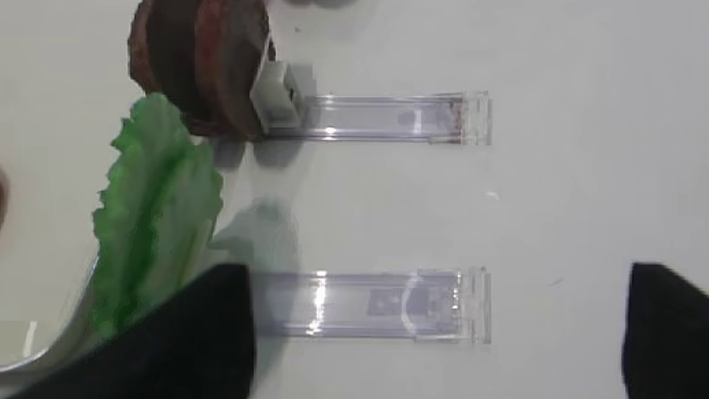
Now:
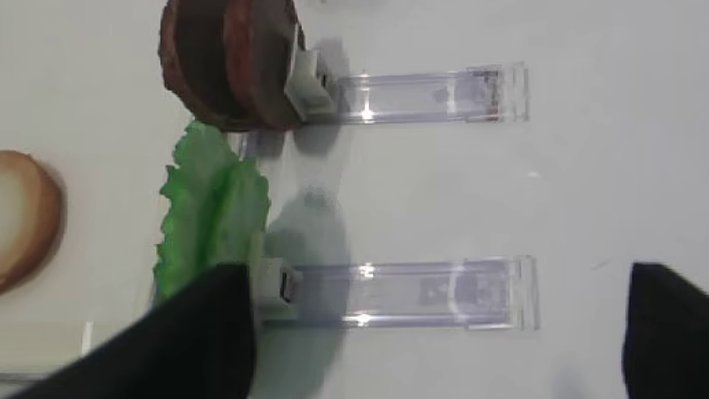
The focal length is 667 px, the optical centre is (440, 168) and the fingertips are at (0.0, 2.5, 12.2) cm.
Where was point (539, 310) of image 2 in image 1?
[490, 324]
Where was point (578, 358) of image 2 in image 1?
[531, 374]
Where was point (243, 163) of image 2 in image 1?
[198, 148]
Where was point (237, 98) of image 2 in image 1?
[202, 91]
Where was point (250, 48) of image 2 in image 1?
[220, 41]
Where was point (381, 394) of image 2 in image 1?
out of view
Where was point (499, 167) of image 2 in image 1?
[459, 186]
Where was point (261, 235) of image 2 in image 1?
[208, 227]
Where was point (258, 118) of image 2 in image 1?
[220, 115]
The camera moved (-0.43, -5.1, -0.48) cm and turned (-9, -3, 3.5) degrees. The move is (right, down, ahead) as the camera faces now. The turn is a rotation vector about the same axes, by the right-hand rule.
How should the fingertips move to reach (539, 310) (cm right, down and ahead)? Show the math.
Same point in image 1: (490, 324)
Lens distortion: small
Without the rotation = (490, 324) rotated by (9, 3, -3.5) degrees = (530, 213)
Parallax in y = 213 - 310 = -97 px
Pixels from centre = 213 - 168 = 45 px
Depth = (focal length × move down - pixels from centre × move ahead) / parallax = (667 × (-5.1) - 45 × (-0.48)) / (-97) = (-3401.7 - (-21.6)) / (-97) = -3380.1 / (-97) = 34.8 cm
Right of the camera = (x - centre x) × depth / focal length = (539 - 440) × 34.8 / 667 = 5.2 cm
Down from the camera = (y - centre y) × depth / focal length = (310 - 168) × 34.8 / 667 = 7.4 cm
From the fingertips = (right, down, depth) - fingertips = (5.2, 7.4, 34.8) - (0.0, 2.5, 12.2) = (5.2, 4.9, 22.6) cm
Is that point where the fingertips would close? no
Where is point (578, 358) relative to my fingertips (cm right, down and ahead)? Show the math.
Same point in image 1: (531, 374)
Lens distortion: small
Without the rotation = (531, 374) rotated by (9, 3, -3.5) degrees = (572, 258)
Parallax in y = 258 - 358 = -100 px
Pixels from centre = 258 - 168 = 90 px
Depth = (focal length × move down - pixels from centre × move ahead) / parallax = (667 × (-5.1) - 90 × (-0.48)) / (-100) = (-3401.7 - (-43.2)) / (-100) = -3358.5 / (-100) = 33.6 cm
Right of the camera = (x - centre x) × depth / focal length = (578 - 440) × 33.6 / 667 = 7.0 cm
Down from the camera = (y - centre y) × depth / focal length = (358 - 168) × 33.6 / 667 = 9.6 cm
From the fingertips = (right, down, depth) - fingertips = (7.0, 9.6, 33.6) - (0.0, 2.5, 12.2) = (7.0, 7.1, 21.4) cm
Is that point where the fingertips would close? no
